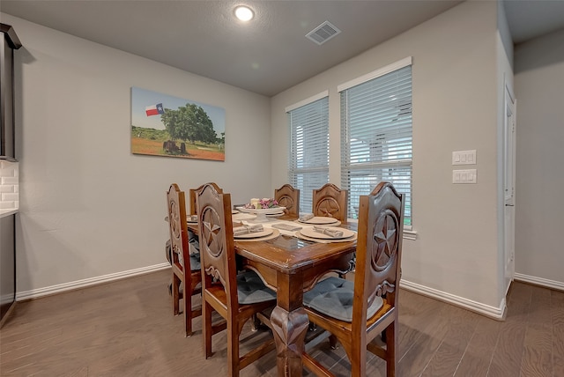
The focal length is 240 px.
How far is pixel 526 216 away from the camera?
2.51 meters

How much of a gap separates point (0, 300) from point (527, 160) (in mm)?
4959

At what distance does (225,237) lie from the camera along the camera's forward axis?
1.15 m

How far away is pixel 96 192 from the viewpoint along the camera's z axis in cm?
257

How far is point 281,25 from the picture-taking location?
230 cm

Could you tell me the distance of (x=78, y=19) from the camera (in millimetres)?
2213

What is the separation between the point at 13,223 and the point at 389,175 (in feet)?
12.2

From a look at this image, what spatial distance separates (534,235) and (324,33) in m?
3.03

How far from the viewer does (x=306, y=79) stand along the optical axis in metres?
3.49

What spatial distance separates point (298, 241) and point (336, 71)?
2.63 m

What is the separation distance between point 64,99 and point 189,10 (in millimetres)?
1576

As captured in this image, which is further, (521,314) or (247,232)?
(521,314)

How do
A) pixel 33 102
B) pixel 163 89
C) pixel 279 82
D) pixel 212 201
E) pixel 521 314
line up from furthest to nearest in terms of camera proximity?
pixel 279 82
pixel 163 89
pixel 33 102
pixel 521 314
pixel 212 201

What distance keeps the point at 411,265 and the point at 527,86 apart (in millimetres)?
2251

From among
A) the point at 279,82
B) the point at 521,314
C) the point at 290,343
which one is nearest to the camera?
the point at 290,343

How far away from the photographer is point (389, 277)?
1118 mm

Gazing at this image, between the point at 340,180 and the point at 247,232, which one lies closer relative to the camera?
the point at 247,232

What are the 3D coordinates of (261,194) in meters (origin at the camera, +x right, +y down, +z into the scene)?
(-0.36, 0.10, 4.06)

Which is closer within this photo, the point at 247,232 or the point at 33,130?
the point at 247,232

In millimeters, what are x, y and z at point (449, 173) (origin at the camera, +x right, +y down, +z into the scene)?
(1506, -130, 2113)

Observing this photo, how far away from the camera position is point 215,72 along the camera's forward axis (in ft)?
10.6

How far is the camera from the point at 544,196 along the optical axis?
94.3 inches

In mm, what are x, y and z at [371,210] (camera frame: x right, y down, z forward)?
(343, 83, 904)
